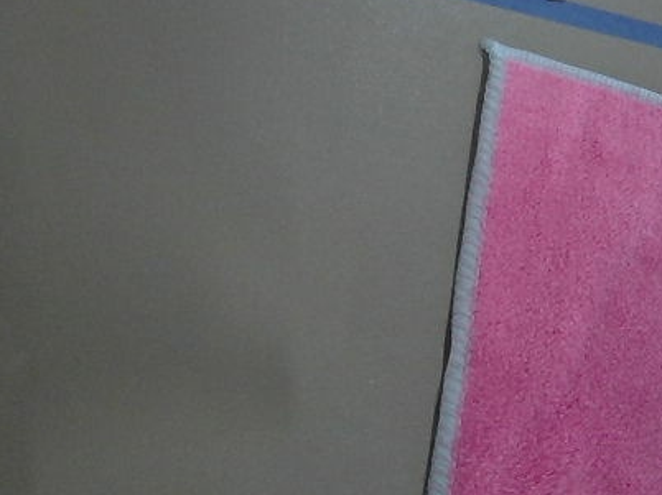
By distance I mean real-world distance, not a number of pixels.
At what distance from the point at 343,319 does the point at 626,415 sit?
4.31 inches

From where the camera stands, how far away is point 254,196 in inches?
9.26

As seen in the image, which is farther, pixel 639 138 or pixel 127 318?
pixel 639 138

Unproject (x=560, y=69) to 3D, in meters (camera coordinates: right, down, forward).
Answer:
(0.086, -0.067, 0.277)

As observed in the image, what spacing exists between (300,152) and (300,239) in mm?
28

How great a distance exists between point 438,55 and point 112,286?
13.2 centimetres

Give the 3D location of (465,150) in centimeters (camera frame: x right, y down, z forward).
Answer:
(4.7, -3.4, 26.2)

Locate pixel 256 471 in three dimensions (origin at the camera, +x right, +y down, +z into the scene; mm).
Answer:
(-21, 64, 226)

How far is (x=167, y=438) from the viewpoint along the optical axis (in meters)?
0.220

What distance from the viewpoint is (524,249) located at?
261 millimetres

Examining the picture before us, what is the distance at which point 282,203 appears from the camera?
0.238 metres

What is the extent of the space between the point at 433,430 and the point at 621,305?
0.277 feet

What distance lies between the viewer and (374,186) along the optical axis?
9.78 inches

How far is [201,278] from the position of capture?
22.7 cm

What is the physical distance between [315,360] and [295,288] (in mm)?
23

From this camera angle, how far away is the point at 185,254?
227 mm

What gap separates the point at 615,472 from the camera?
0.855 ft

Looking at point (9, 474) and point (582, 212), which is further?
point (582, 212)

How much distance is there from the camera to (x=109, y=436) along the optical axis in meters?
0.215

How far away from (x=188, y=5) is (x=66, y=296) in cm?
9.3

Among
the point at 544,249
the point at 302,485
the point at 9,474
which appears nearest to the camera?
the point at 9,474

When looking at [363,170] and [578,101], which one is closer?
[363,170]

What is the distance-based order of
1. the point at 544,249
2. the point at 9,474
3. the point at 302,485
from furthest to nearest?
1. the point at 544,249
2. the point at 302,485
3. the point at 9,474
